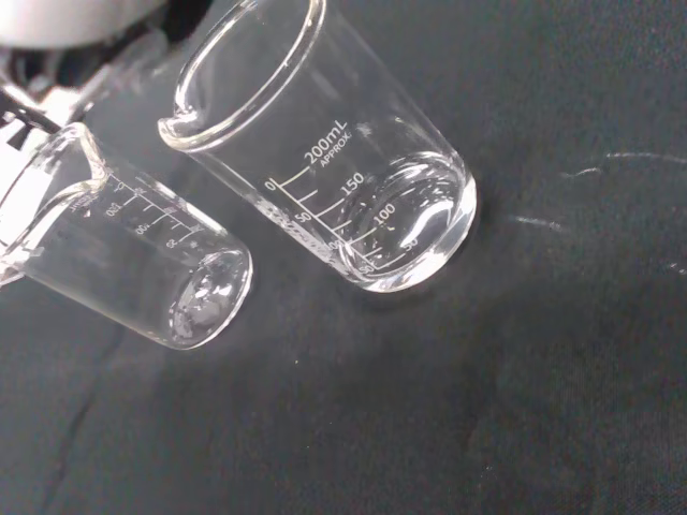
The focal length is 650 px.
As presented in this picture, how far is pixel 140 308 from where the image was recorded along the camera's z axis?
305 millimetres

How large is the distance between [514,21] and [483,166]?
78 mm

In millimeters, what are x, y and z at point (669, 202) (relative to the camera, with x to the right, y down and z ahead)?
(94, -17, 192)

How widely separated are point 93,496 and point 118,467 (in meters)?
0.018

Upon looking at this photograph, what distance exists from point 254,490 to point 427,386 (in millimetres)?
77

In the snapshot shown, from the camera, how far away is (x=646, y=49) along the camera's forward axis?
0.227 metres

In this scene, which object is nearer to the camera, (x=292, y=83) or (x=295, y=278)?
(x=292, y=83)

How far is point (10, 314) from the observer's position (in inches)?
19.56

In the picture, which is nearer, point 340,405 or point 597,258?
point 597,258

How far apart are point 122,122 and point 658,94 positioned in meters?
0.457

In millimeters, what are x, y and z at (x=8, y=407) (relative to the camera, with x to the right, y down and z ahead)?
(-211, 93, 414)

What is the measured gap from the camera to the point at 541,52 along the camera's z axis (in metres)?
0.262

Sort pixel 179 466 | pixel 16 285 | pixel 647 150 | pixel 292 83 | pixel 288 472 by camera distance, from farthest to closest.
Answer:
1. pixel 16 285
2. pixel 179 466
3. pixel 288 472
4. pixel 647 150
5. pixel 292 83

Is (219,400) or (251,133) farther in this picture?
(219,400)

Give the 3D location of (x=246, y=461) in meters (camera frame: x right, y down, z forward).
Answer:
(-0.038, 0.077, 0.249)

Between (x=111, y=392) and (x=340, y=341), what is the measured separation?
155 mm

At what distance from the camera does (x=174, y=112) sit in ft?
0.753

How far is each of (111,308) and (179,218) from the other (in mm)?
52

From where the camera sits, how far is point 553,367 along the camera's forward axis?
0.188 m

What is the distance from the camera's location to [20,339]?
18.08 inches

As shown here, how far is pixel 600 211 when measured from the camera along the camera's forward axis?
205mm

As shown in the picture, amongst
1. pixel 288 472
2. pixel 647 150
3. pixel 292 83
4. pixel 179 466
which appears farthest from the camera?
pixel 179 466

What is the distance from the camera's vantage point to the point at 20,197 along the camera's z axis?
266mm
